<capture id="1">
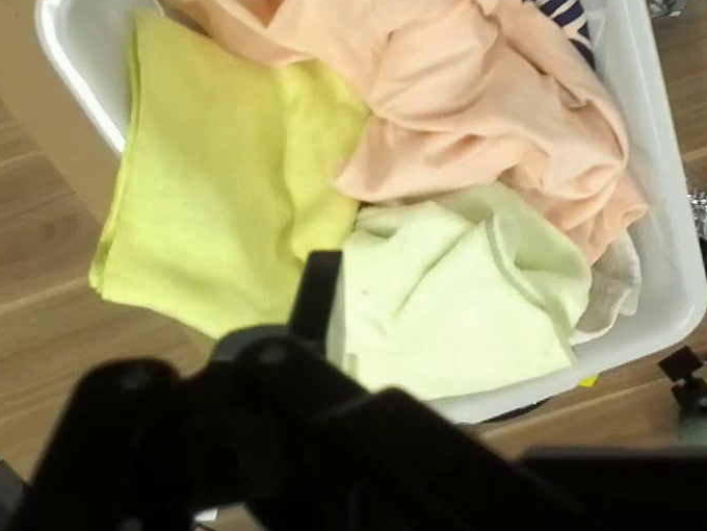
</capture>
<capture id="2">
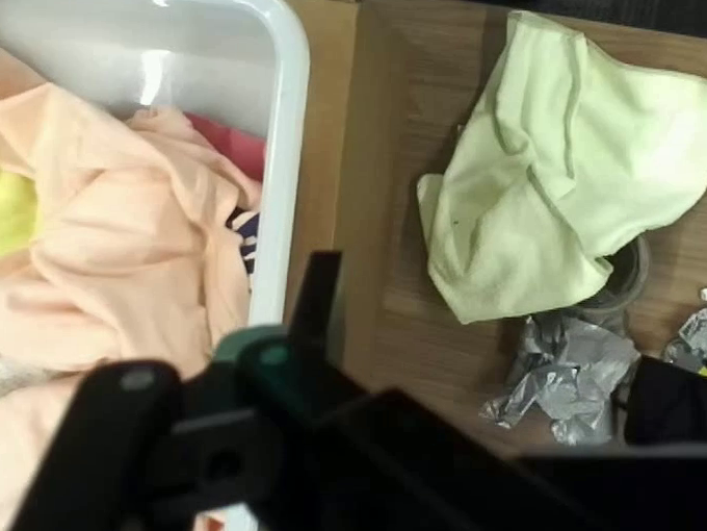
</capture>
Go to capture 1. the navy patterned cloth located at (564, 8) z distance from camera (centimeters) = 42
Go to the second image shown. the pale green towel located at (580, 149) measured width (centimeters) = 18
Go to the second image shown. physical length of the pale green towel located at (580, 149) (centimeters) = 25
